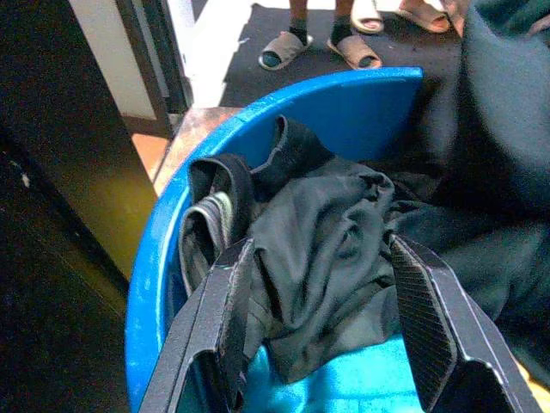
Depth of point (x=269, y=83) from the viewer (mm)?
Roughly 1139 mm.
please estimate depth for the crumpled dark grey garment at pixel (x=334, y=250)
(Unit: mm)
Maybe 195 mm.
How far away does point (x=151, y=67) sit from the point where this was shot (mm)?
Estimated at 855 mm.
